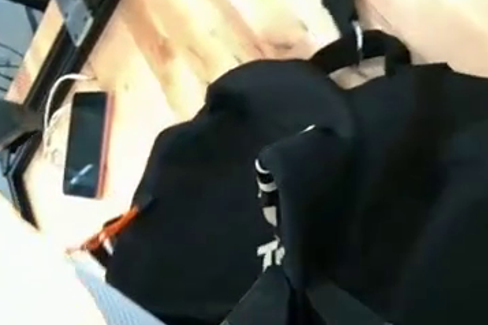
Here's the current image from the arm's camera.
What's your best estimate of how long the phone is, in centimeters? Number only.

14.4

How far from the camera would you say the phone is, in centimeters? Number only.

61.3

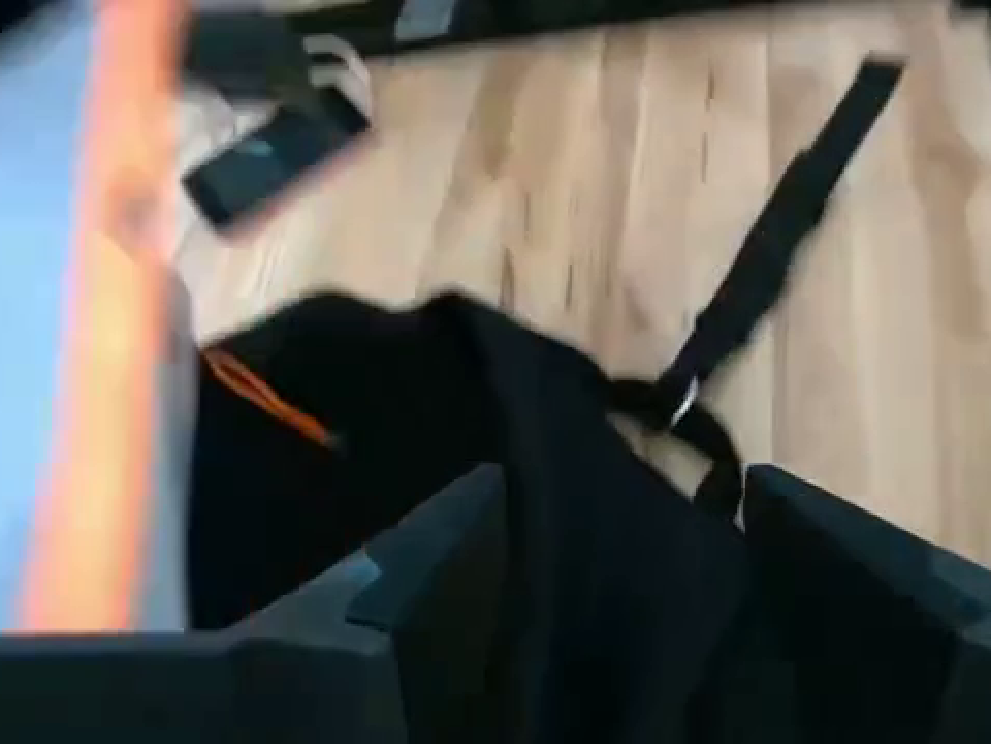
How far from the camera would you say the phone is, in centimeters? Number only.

51.7

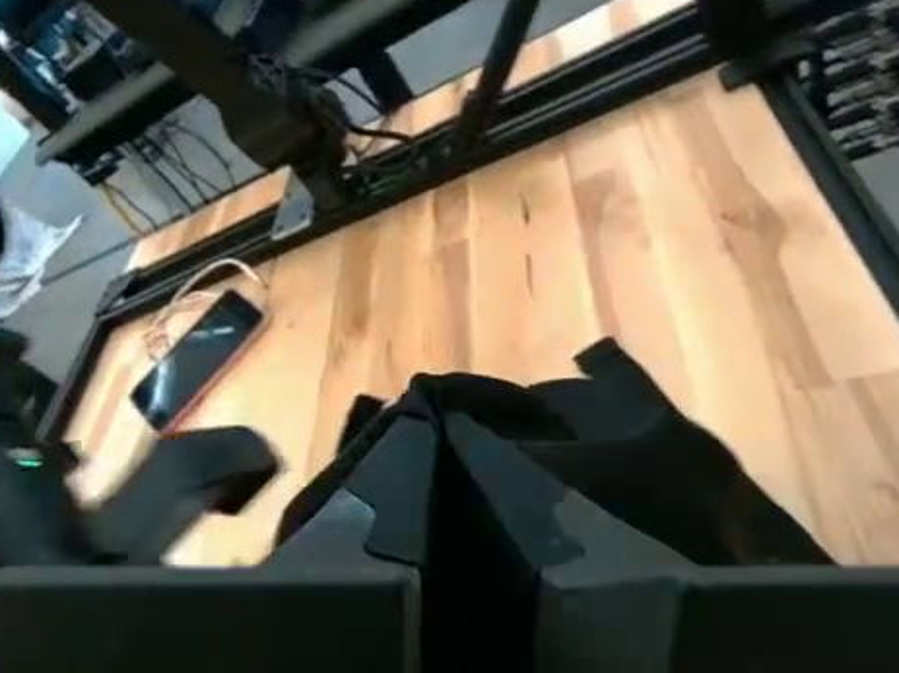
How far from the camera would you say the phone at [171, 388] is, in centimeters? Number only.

60.3

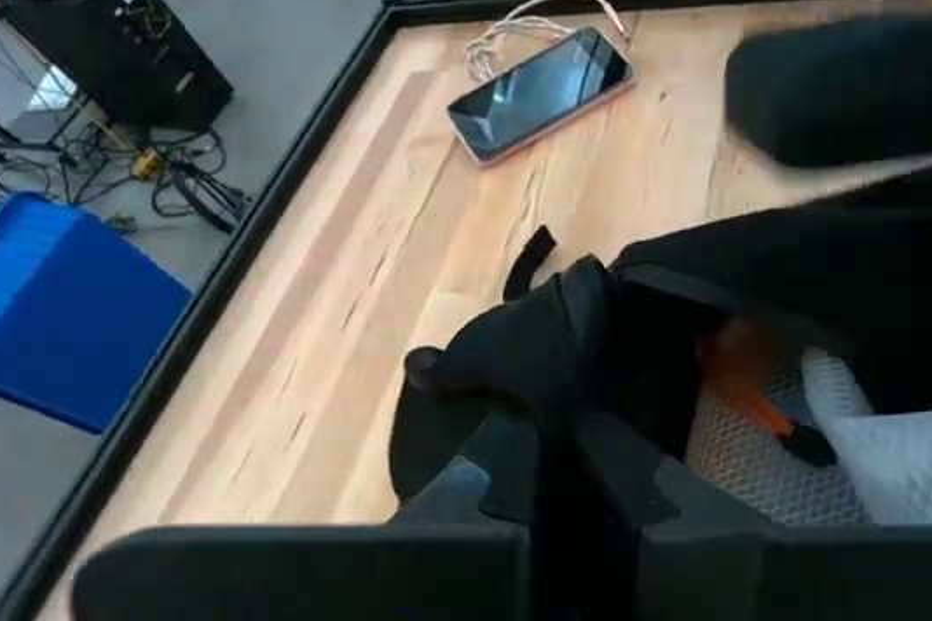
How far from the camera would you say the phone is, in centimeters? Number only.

47.4

